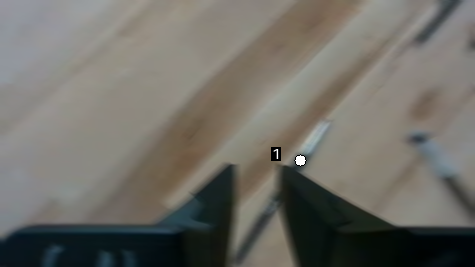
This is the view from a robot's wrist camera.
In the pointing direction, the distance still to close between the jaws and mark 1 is 3 in.
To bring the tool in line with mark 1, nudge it right.
